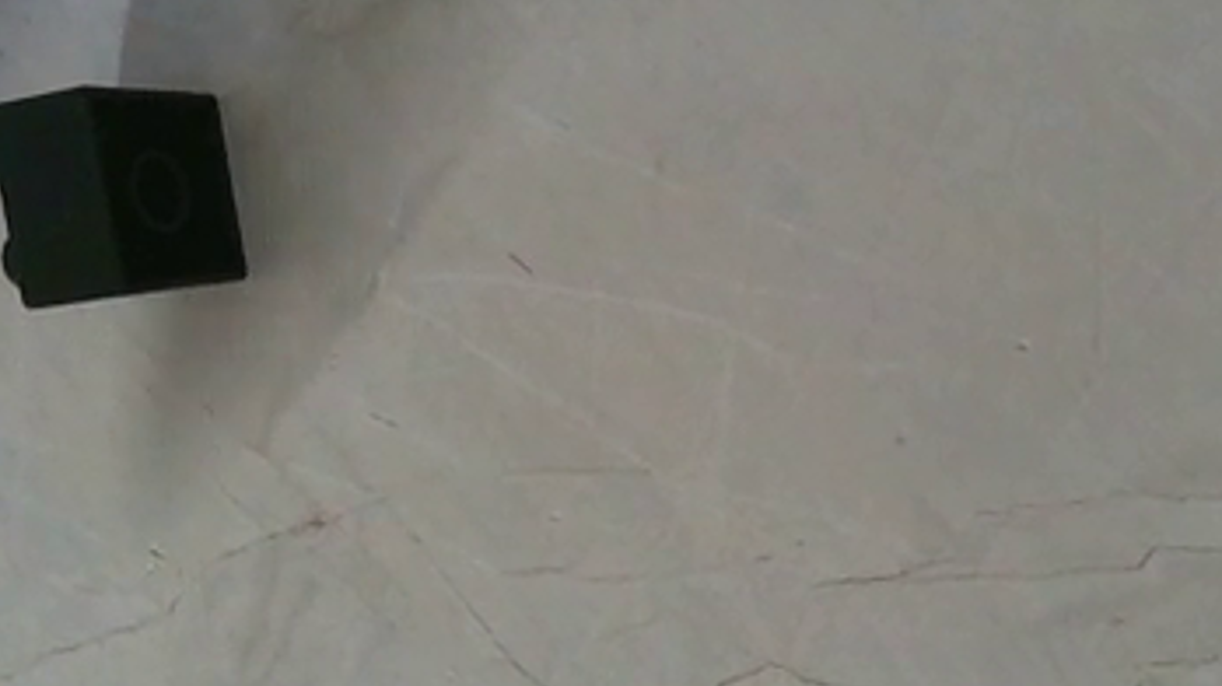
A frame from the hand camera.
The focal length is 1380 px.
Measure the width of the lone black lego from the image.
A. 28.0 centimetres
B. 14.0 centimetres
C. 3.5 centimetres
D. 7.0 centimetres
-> C.
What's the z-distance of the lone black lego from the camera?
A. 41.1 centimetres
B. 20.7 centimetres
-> B.
